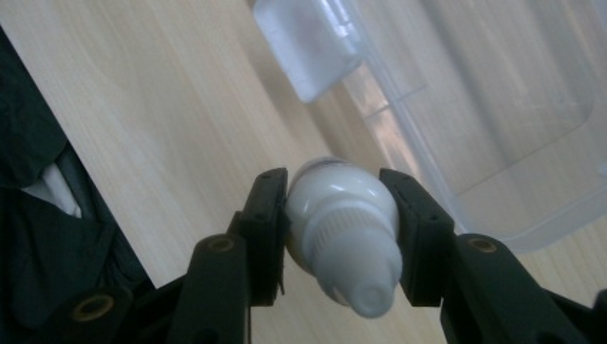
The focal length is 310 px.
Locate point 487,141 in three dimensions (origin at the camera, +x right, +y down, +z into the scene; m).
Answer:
(0.153, -0.026, 0.256)

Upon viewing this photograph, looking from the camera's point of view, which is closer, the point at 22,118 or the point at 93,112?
the point at 93,112

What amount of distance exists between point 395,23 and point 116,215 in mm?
274

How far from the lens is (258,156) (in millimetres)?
252

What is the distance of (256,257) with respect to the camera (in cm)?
7.6

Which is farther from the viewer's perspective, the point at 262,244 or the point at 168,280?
the point at 168,280

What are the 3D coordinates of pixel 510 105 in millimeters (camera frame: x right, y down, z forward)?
(171, -56, 254)

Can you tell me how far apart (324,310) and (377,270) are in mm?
226

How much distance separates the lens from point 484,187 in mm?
259

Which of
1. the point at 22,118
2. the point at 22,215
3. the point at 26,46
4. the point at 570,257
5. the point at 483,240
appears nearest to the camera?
the point at 483,240

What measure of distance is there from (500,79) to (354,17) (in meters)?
0.129

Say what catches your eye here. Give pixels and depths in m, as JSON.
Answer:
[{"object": "small white bottle", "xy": [342, 230], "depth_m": 0.069}]

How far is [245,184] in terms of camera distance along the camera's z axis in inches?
9.99

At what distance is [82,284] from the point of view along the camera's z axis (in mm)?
339

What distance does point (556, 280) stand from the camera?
268 millimetres

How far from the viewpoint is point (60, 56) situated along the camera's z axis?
0.801ft

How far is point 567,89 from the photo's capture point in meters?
0.254

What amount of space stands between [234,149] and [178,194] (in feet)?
0.192
